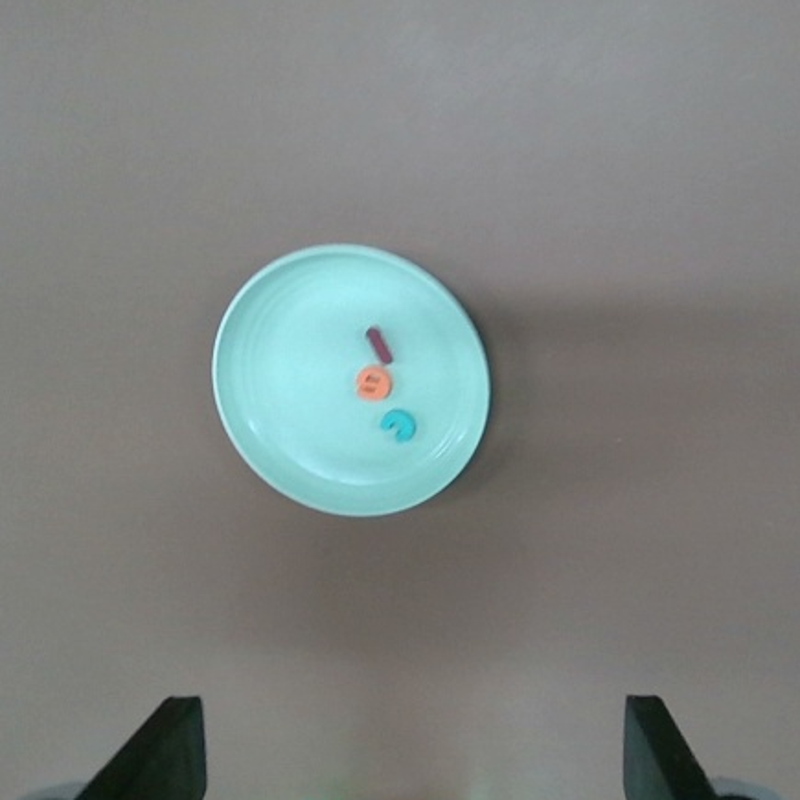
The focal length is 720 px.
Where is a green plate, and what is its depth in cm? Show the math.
Position in the image: (295, 346)
Edge pixels: (224, 316), (477, 443)
Span in the image = sqrt((477 - 224)^2 + (443 - 316)^2) = 283 px
Real span ≈ 19.7 cm
Depth = focal length * real span / span in the image = 720 * 19.7 / 283 = 50.1 cm
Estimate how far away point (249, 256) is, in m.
0.498
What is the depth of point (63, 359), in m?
0.537
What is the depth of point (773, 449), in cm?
51.6
